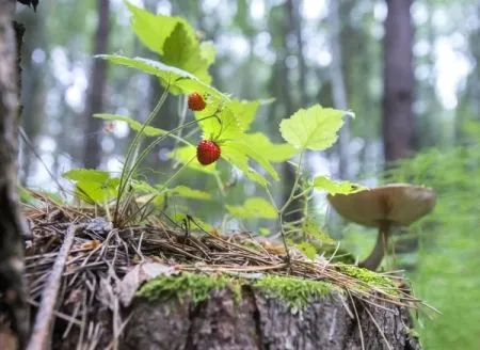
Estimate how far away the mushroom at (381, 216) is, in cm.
34.0
